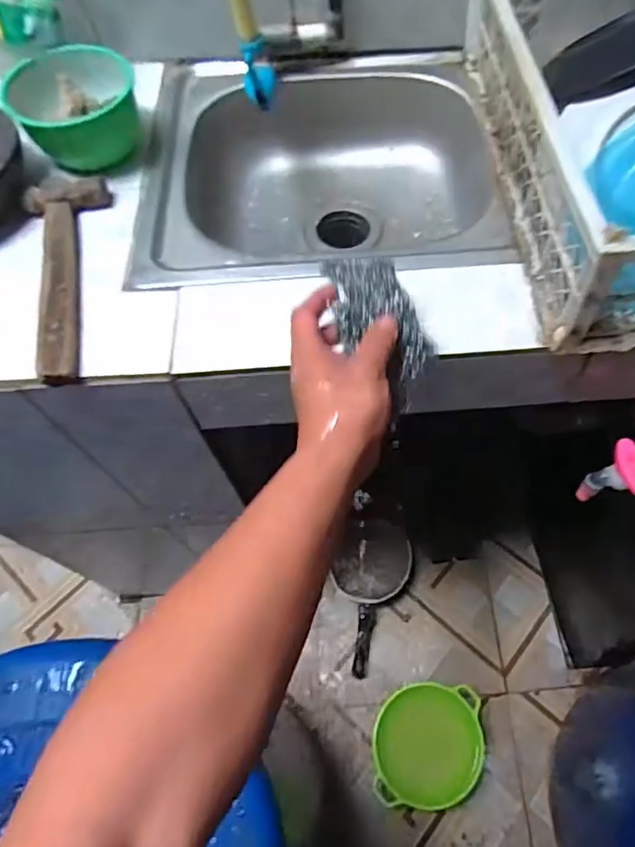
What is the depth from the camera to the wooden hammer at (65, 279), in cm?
55.4
